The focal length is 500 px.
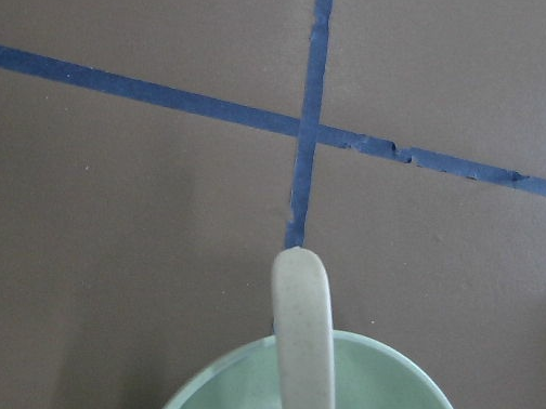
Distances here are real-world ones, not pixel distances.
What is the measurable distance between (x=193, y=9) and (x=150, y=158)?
7.7 centimetres

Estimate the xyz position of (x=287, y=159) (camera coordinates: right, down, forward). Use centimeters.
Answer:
(0.7, -2.2, 24.7)

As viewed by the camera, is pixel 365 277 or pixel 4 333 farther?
pixel 365 277

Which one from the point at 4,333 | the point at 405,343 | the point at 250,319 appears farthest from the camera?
the point at 405,343

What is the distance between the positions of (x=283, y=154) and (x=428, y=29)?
0.116 metres

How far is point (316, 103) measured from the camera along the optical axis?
0.255 meters

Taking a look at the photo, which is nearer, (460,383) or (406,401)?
(406,401)

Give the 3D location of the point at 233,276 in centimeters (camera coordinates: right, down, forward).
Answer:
(-1.8, 3.3, 23.2)

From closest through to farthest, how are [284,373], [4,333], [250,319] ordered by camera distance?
[284,373] < [4,333] < [250,319]

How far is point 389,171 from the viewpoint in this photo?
263mm

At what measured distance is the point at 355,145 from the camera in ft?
0.850

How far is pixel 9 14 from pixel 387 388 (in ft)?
0.742

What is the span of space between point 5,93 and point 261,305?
0.145 metres

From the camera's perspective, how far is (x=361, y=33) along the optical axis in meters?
0.267

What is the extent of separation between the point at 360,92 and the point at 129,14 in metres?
0.120

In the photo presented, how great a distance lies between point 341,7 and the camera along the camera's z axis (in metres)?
0.266

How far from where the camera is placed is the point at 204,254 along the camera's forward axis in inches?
9.04

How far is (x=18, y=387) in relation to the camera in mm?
202

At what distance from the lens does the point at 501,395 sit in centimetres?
26.7

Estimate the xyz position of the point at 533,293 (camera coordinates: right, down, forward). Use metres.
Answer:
(0.145, 0.050, 0.281)

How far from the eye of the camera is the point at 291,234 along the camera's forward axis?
0.797ft

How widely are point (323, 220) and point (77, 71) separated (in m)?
0.133

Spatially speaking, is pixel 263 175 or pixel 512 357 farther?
pixel 512 357
